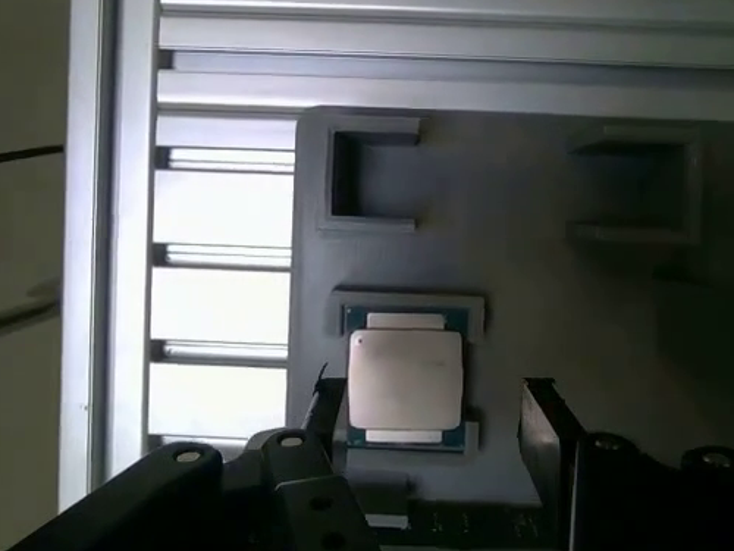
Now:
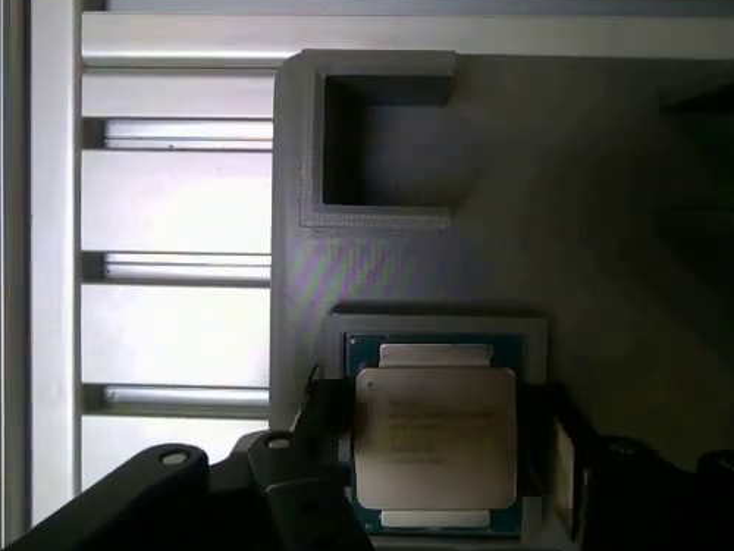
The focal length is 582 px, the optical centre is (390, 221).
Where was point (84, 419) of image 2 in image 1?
[151, 366]
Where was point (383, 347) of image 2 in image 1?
[370, 315]
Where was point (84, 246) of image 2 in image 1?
[154, 239]
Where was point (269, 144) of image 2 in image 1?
[291, 168]
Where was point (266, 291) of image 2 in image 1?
[287, 275]
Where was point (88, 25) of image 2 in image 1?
[162, 80]
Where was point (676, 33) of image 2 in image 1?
[582, 95]
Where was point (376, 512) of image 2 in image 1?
[363, 430]
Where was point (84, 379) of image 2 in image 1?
[152, 337]
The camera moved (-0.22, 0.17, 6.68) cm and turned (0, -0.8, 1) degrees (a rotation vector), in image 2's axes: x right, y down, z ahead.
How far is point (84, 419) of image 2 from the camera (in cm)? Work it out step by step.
Same point in image 1: (151, 366)
Lens distortion: small
Corrected for the turn = (151, 366) rotated by (0, 0.8, -1) degrees = (163, 369)
Parallax in x = 163 - 84 = 79 px
Pixels from centre = 163 - 390 = -227 px
Depth = (focal length · move right - pixels from centre · move ahead) / parallax = (582 · (-0.22) - (-227) · 6.68) / 79 = (-128.04 - (-1516.36)) / 79 = 1388.32 / 79 = 17.6 cm
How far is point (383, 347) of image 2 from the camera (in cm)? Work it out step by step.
Same point in image 1: (370, 315)
Lens distortion: small
Corrected for the turn = (370, 315) rotated by (0, 0.8, -1) degrees = (380, 315)
Parallax in y = 315 - 347 = -32 px
Pixels from centre = 315 - 221 = 94 px
Depth = (focal length · move down - pixels from centre · move ahead) / parallax = (582 · 0.17 - 94 · 6.68) / (-32) = (98.94 - 627.92) / (-32) = -528.98 / (-32) = 16.5 cm
